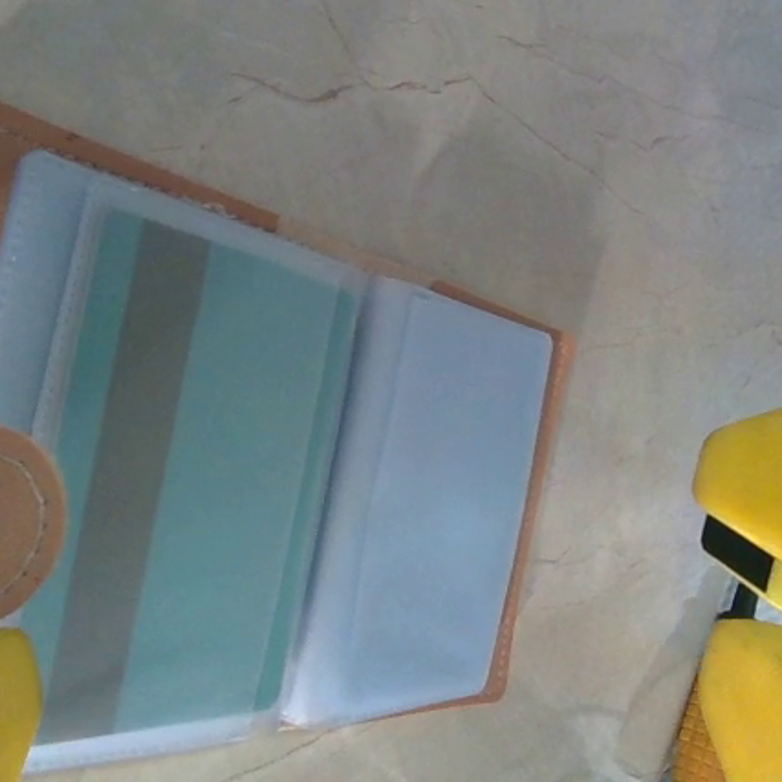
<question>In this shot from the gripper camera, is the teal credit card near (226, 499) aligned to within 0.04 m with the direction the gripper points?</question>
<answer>yes</answer>
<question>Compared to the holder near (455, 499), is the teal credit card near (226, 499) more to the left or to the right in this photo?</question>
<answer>left</answer>
